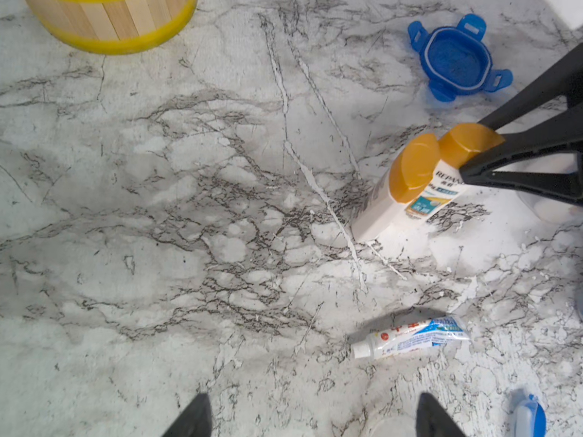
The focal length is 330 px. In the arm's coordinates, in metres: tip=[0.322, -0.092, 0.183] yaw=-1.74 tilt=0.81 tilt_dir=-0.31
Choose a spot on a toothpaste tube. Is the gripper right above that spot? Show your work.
Toothpaste tube: at (428, 333)
Going straight down, the gripper lands at: (274, 368)
Offset right in the picture ≈ 0.124 m
Offset up in the picture ≈ 0.025 m
Picture right, in the arm's axes = (cos(yaw), sin(yaw)) = (cos(-1.74), sin(-1.74)) = (-0.168, -0.986)
Picture up, in the arm's axes = (-sin(yaw), cos(yaw)) = (0.986, -0.168)
Move = offset right · picture right + offset up · picture up = 0.124 · (-0.168, -0.986) + 0.025 · (0.986, -0.168) = (0.004, -0.126) m
Goal = tip + move = (0.322, -0.092) + (0.004, -0.126) = (0.326, -0.218) m
Distance to move = √(0.004² + (-0.126)²) = 0.126 m
Lined up (within 0.02 m)? 0.126 ≥ 0.02, so no
